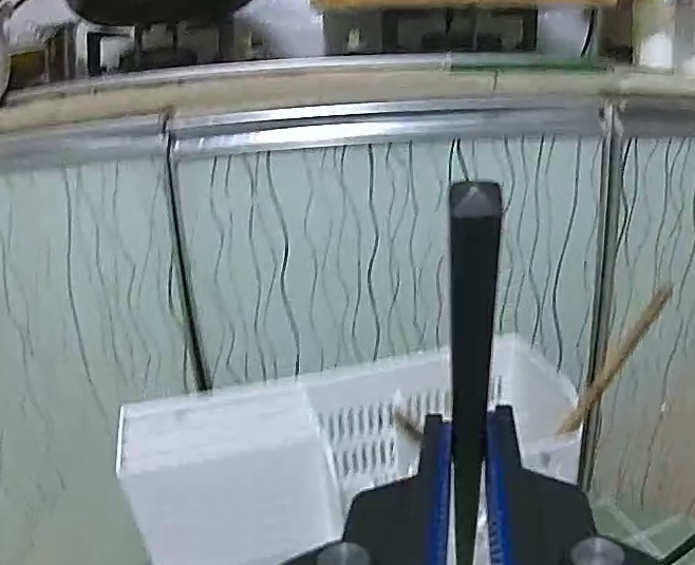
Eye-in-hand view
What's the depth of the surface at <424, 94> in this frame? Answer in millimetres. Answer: 607mm
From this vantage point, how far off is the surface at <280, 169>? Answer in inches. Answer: 24.9in
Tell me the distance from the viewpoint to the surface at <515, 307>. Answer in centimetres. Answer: 68.9cm
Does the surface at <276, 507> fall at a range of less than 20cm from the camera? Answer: No
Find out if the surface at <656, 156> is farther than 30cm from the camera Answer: Yes
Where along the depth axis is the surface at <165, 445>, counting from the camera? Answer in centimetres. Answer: 30.9cm
